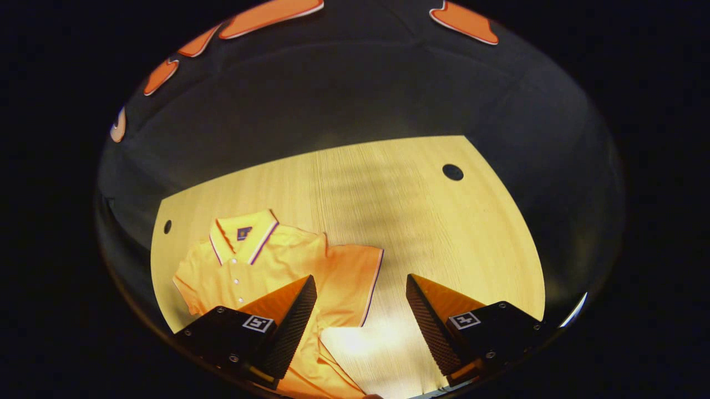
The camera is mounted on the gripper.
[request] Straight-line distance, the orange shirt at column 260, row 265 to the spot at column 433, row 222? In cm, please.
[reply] Estimated: 32.6cm.
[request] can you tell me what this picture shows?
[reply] a fisheye view of a two-fingered gripper over a light wooden table with a yellow-orange polo shirt lying on it, against a dark background with some orange shapes at the top.
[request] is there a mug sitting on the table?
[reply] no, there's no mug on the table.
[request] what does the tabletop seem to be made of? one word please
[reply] wood
